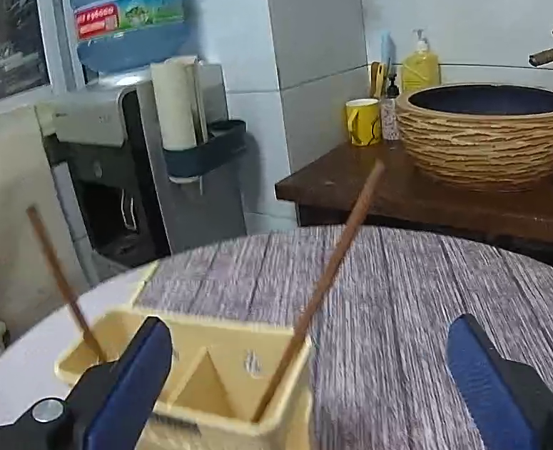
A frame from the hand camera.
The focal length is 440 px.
### What's the distance to the point at 545,152 from the camera position?
~24.6 in.

### Does the camera see the point at 506,153 from a shorter distance than the point at 293,348?
No.

### Pick the nearer of the point at 431,54 and the point at 384,276.
The point at 384,276.

### How far back is the point at 21,233 relative to the point at 409,207, as seen by the camera?
~8.8 in.

